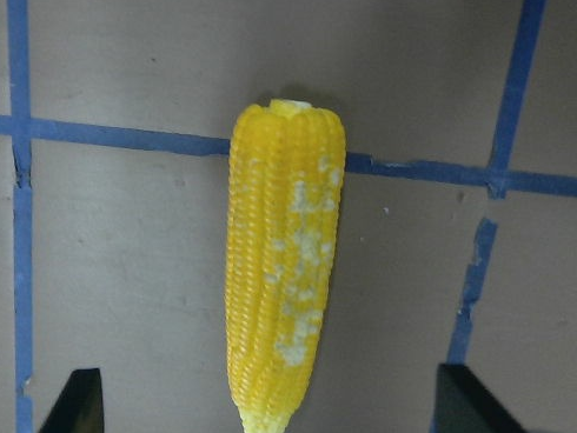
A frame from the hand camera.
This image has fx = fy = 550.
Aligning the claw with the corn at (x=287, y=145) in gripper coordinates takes 1.4 cm to the right and 6.5 cm up.
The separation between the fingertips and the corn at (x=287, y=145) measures 10.0 cm.
